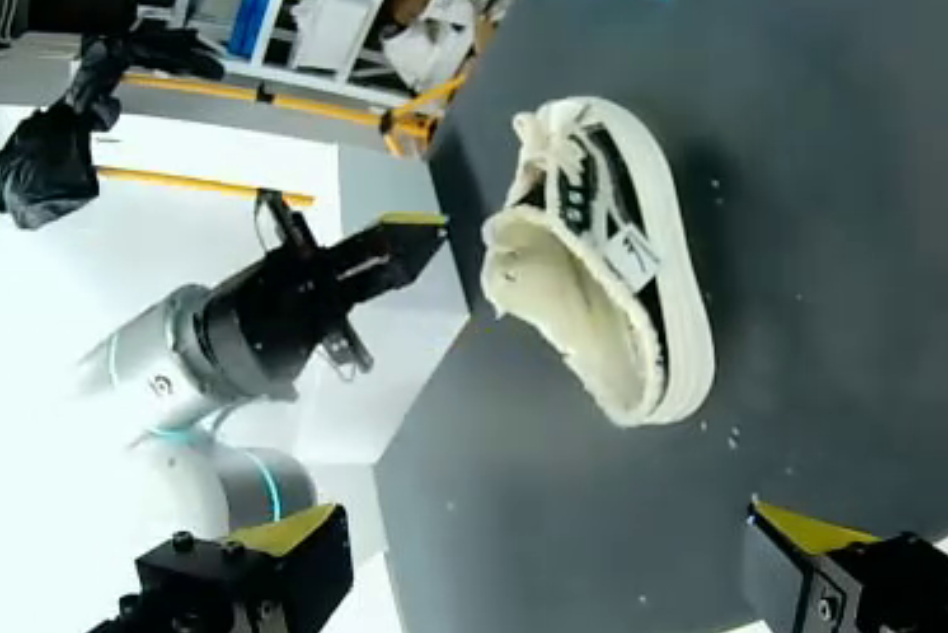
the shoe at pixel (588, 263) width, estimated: 0.135 m
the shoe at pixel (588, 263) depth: 0.302 m
